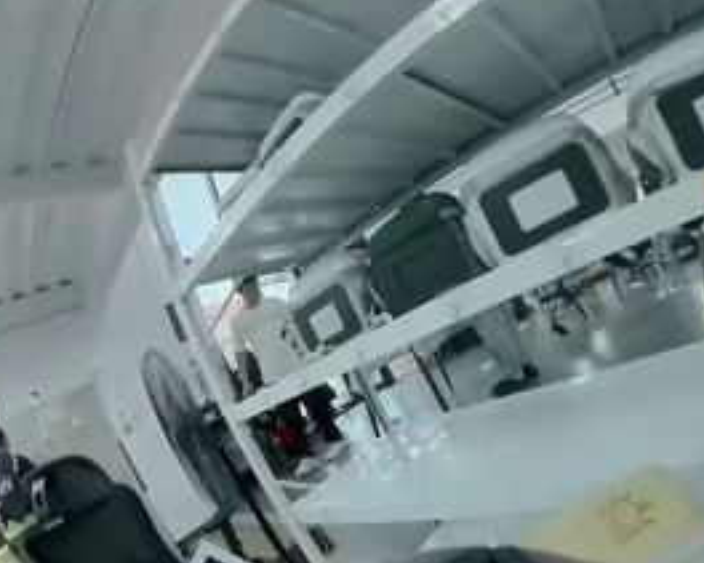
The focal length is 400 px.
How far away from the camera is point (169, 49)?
219.6 cm

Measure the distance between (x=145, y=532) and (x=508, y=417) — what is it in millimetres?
1133

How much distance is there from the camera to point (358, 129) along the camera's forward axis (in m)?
0.894

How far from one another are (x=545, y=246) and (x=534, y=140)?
29.8 cm

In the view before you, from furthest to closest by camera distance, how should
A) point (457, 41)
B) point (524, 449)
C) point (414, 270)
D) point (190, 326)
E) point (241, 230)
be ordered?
point (190, 326) > point (241, 230) > point (414, 270) > point (524, 449) > point (457, 41)

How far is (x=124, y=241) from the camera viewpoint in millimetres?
3471

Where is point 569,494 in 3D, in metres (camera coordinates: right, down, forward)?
(0.352, 0.366, 0.550)

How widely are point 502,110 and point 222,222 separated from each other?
31.40 inches

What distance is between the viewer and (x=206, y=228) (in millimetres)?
5447

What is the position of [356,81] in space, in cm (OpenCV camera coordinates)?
(-0.7, -35.4, 71.0)

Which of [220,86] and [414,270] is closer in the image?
[414,270]

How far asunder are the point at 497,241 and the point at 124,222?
127.99 inches

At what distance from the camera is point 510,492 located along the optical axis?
0.643 meters

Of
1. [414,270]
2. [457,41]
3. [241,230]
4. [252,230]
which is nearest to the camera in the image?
[457,41]

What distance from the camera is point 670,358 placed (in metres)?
0.831

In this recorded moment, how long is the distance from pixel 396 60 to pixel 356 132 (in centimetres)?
26.0

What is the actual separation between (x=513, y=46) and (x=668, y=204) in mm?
500

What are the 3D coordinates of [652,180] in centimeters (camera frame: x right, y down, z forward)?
(56.0, -22.1, 63.1)

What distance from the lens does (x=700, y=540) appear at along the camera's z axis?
0.250 meters

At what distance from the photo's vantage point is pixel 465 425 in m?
1.184

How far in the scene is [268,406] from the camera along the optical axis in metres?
1.106

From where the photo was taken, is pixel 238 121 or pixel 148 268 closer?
pixel 238 121

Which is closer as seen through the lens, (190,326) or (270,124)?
(190,326)
